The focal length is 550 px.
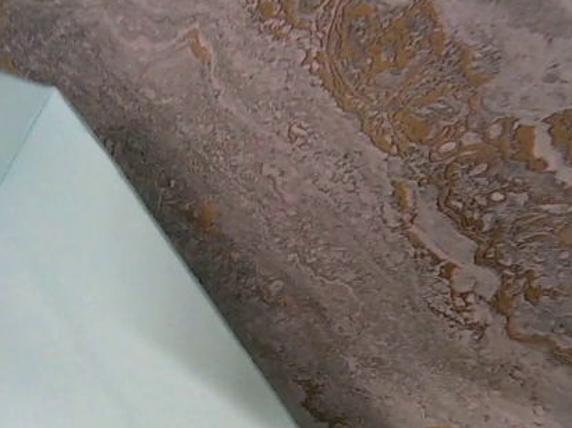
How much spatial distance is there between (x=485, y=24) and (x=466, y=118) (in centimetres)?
1.9

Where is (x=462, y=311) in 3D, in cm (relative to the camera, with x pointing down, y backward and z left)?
(2.0, -11.1, -3.6)

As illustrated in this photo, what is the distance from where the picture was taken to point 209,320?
11.6 cm

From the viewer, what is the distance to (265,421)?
0.114 metres

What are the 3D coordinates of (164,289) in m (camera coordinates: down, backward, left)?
(0.017, -0.119, 0.027)

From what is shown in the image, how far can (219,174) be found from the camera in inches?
4.95

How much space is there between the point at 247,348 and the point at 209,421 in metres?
0.018

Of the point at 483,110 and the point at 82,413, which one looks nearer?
the point at 483,110

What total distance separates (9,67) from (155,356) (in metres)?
0.085

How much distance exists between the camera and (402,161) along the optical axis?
115 millimetres

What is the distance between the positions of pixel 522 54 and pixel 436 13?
1.9 centimetres

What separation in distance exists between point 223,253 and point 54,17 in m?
0.074

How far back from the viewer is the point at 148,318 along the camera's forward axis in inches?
4.78

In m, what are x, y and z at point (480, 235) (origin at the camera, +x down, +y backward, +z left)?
(0.004, -0.110, -0.039)

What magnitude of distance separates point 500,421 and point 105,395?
9.0cm

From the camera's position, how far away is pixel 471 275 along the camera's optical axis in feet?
0.364

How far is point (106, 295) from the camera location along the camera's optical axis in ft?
0.409

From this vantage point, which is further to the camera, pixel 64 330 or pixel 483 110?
pixel 64 330

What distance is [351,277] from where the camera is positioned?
11.7 centimetres

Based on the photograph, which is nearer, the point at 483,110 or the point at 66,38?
the point at 483,110

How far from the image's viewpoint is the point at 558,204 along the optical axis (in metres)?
0.107
